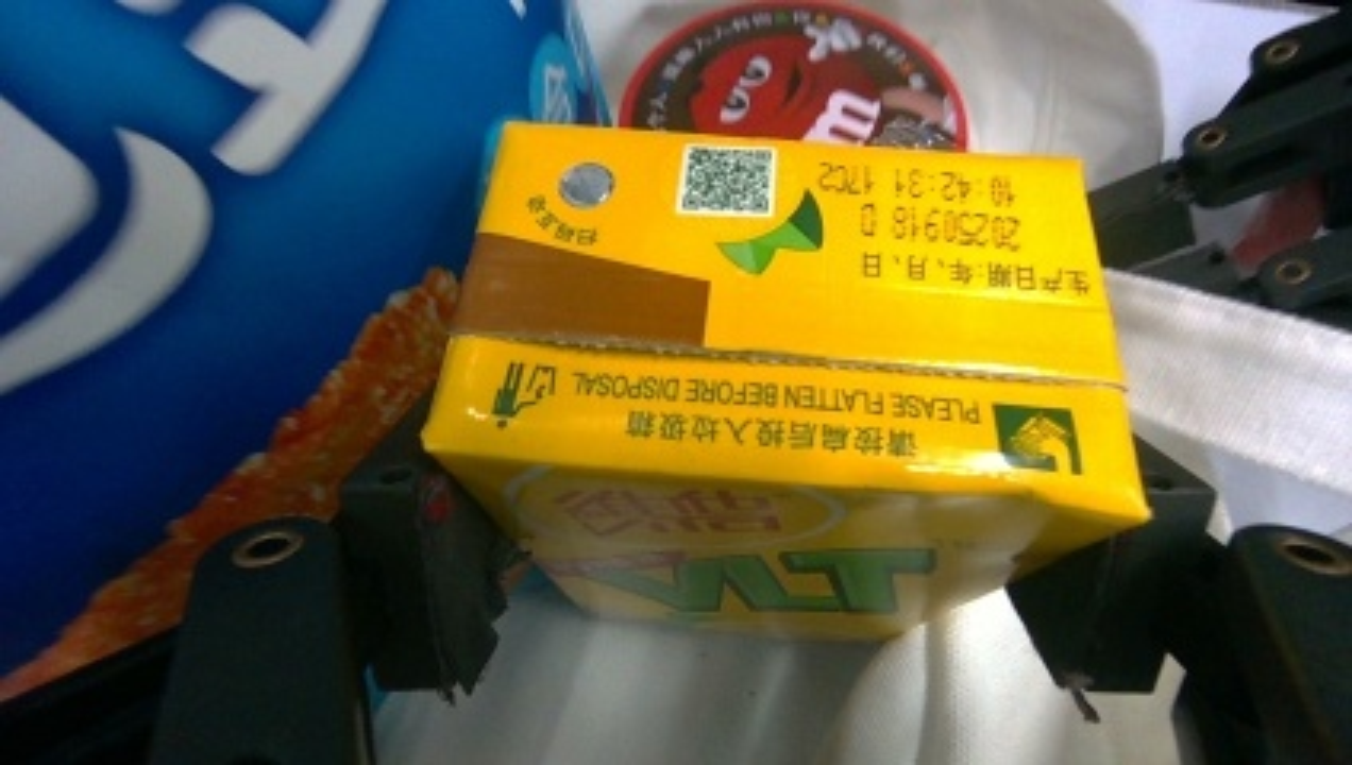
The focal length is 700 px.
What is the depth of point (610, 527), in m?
0.07
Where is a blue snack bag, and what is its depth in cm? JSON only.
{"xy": [247, 141], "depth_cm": 5.7}
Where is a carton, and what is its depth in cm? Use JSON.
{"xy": [776, 419], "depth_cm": 5.6}
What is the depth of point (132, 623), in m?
0.07
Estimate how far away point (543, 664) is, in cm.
16.1
